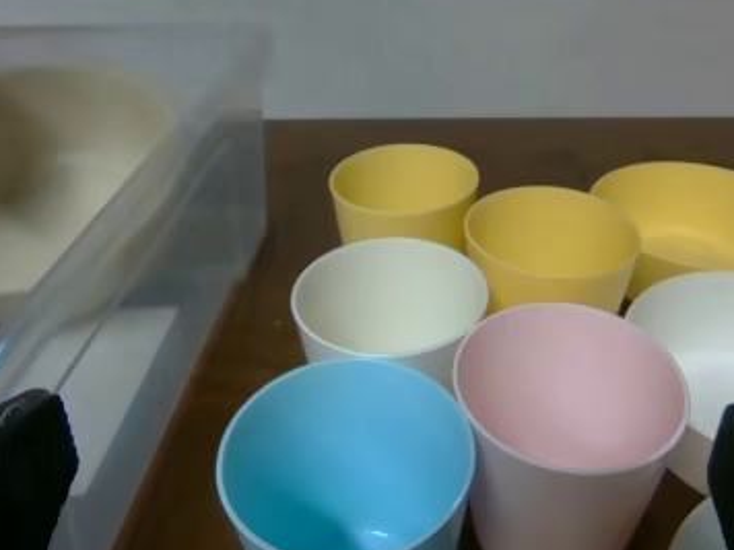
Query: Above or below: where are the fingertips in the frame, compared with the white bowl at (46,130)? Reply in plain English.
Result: The fingertips appear below the white bowl at (46,130) in the frame.
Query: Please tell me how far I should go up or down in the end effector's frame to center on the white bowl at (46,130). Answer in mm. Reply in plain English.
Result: The gripper's vertical error to the white bowl at (46,130), expressed in its own frame, is 61 millimetres down.
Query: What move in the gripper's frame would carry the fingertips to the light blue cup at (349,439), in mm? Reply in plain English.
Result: You'd move 12 millimetres to the left, 107 millimetres down and 115 millimetres forward.
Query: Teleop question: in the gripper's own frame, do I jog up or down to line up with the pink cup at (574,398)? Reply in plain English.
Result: To aim directly at the pink cup at (574,398), the end effector must shift, in its own frame, down.
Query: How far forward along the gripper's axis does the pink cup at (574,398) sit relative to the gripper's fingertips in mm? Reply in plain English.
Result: It's 135 millimetres.
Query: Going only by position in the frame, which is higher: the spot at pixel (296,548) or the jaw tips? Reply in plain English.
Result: The jaw tips are higher in the frame.
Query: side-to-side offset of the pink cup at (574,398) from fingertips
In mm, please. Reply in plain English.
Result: Looks like 74 millimetres to the right.
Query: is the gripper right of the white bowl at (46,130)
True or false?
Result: true
